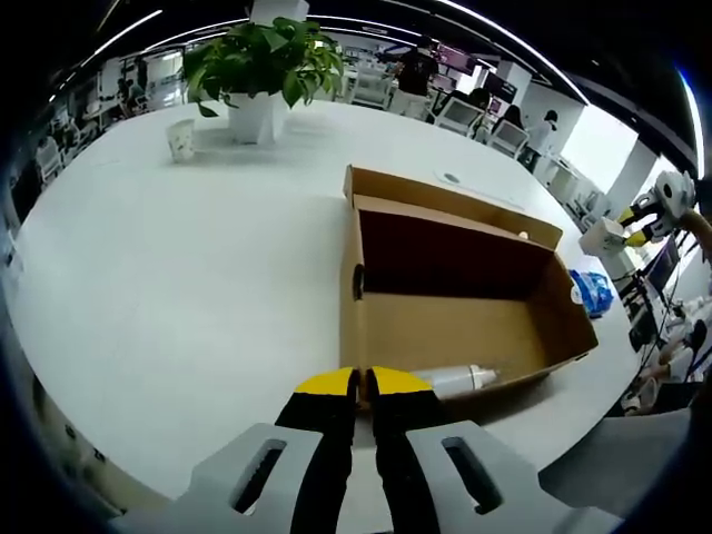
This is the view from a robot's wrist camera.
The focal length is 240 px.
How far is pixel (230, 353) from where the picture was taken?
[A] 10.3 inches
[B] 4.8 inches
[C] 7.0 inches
C
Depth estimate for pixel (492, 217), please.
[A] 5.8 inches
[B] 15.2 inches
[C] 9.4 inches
B
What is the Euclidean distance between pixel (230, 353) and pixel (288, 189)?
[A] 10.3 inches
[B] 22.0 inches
A
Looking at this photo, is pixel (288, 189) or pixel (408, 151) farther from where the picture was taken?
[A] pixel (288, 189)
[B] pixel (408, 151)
B
